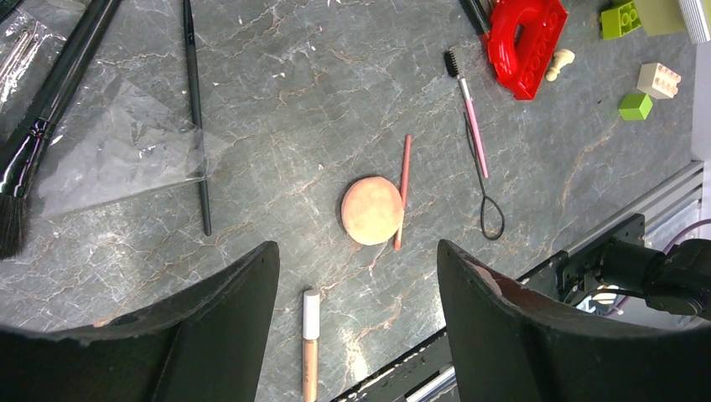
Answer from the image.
How far would the fingers have to move in a straight line to touch the big black brush near (25, 146)?
A. 5.7 centimeters
B. 10.5 centimeters
C. 19.3 centimeters
-> C
